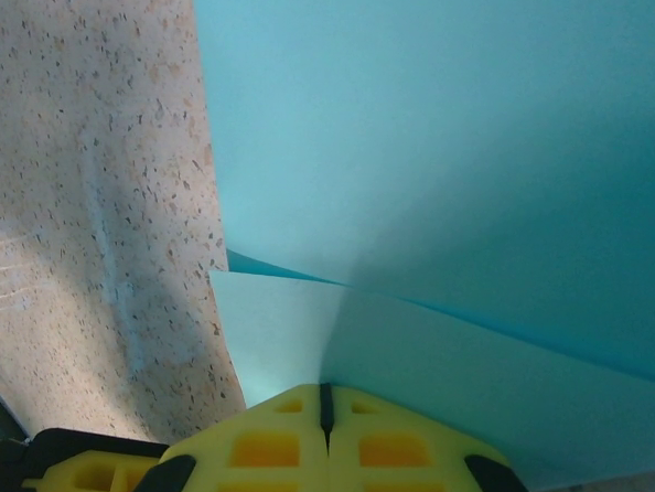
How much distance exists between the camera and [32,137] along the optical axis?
0.169 meters

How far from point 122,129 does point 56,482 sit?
0.094 meters

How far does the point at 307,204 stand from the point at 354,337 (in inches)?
1.07

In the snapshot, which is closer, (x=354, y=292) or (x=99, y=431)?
(x=354, y=292)

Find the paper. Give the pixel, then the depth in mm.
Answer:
[433, 145], 65 mm

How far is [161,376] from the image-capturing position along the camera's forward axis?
0.148 m

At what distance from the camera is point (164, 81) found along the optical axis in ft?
0.337

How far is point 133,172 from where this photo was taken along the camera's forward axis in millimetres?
123

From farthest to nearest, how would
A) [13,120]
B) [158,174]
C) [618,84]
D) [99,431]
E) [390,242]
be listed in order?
[99,431]
[13,120]
[158,174]
[390,242]
[618,84]

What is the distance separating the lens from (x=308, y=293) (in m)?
0.089

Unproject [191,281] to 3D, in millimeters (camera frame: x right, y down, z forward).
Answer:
(-38, 10, 119)

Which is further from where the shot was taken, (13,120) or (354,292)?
(13,120)

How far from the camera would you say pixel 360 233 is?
77 millimetres

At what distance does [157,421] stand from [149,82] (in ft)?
0.401

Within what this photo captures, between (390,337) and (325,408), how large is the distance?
17 mm

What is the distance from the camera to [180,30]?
0.095 m

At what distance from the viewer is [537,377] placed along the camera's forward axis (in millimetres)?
63

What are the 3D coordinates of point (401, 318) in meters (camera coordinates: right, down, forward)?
(0.013, 0.013, 0.076)
